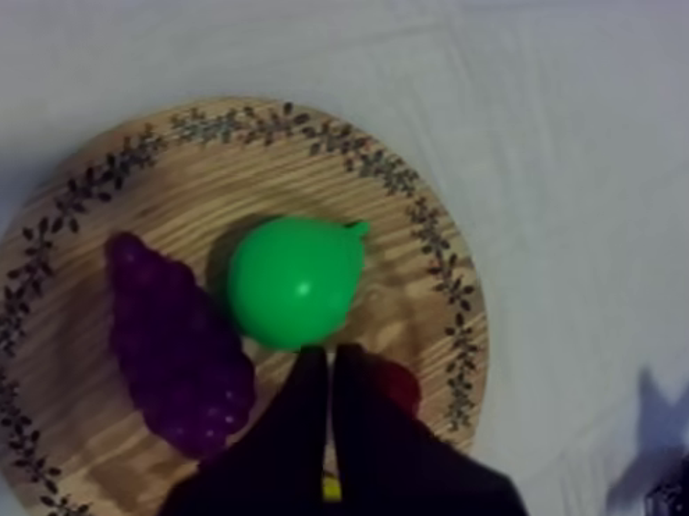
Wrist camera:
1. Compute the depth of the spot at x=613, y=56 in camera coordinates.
Depth: 442 millimetres.
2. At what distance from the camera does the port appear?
I can't find the port in this picture.
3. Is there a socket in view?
no
